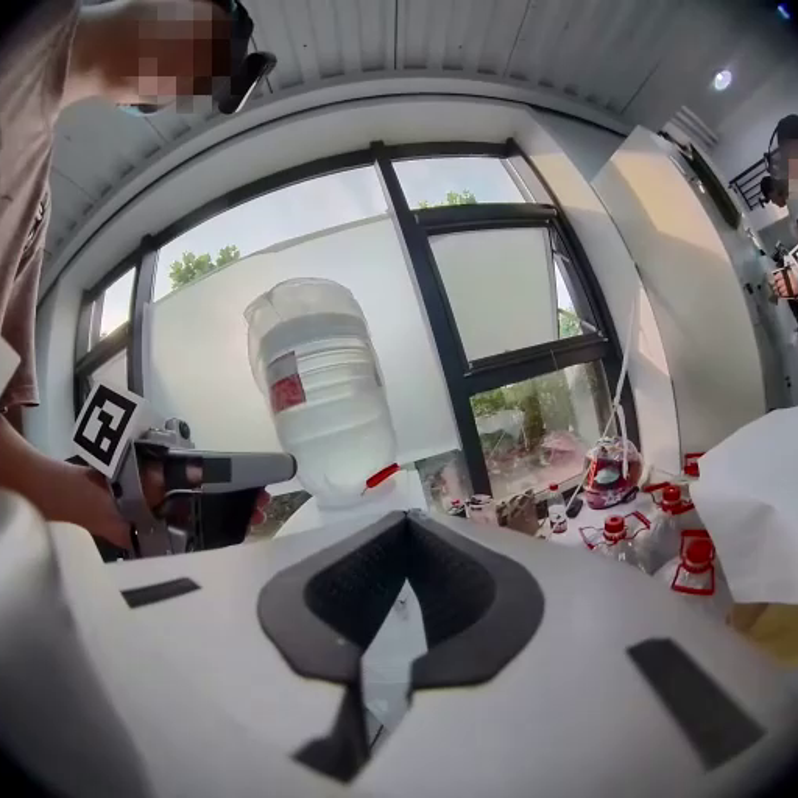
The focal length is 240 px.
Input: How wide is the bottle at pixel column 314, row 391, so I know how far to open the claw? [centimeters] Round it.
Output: About 23 cm.
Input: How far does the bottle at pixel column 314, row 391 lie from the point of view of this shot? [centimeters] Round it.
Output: About 40 cm.
